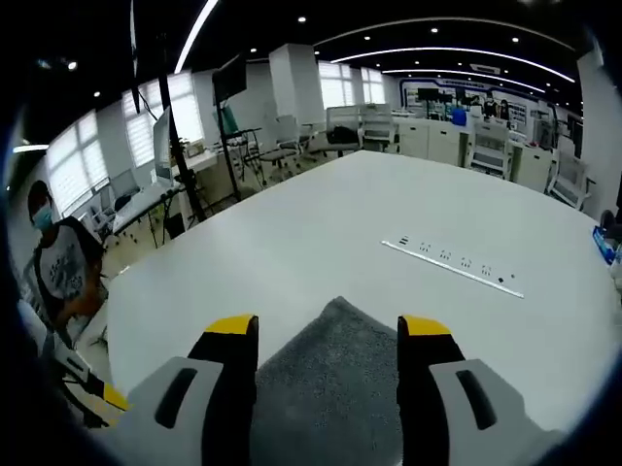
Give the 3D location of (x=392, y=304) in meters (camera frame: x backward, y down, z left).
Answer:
(-0.262, 0.105, -0.098)

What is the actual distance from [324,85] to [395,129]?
11.163ft

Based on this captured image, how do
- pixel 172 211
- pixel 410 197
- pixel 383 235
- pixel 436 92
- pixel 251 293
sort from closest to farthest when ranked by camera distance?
1. pixel 251 293
2. pixel 383 235
3. pixel 410 197
4. pixel 172 211
5. pixel 436 92

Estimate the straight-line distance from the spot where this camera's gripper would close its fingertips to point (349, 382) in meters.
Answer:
0.116

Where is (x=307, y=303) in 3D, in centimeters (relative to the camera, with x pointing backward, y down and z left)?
(-28.5, 10.8, 2.0)

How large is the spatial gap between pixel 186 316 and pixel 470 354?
426 mm

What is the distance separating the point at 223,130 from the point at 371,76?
628.5 centimetres

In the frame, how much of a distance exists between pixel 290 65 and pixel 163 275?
14.404 ft

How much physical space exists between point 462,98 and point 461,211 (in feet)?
19.515

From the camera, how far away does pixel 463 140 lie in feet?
6.288

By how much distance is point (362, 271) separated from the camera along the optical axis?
32.5 centimetres

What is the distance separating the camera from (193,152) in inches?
88.28

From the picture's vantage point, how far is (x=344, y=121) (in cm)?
255.7

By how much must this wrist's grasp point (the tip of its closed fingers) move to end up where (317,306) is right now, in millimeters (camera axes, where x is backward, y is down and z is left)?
(-151, 54, 17)

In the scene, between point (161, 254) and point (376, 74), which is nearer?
point (161, 254)

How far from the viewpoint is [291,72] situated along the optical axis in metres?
3.222

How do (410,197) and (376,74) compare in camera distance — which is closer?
(410,197)

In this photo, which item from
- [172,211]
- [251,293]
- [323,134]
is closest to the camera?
[251,293]

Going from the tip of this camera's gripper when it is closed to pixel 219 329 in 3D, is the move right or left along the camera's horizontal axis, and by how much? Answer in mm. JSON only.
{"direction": "left", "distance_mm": 61}

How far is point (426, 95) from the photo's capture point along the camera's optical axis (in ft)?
13.504

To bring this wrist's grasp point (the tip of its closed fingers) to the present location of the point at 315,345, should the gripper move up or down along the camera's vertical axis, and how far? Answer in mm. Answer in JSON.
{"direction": "down", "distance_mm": 80}

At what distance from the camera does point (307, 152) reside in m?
3.730

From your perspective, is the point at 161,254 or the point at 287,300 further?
the point at 161,254

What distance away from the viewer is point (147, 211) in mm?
448

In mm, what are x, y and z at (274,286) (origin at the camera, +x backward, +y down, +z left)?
(-319, 93, 76)

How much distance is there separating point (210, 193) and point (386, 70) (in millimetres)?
6646

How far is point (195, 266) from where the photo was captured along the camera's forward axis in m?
0.377
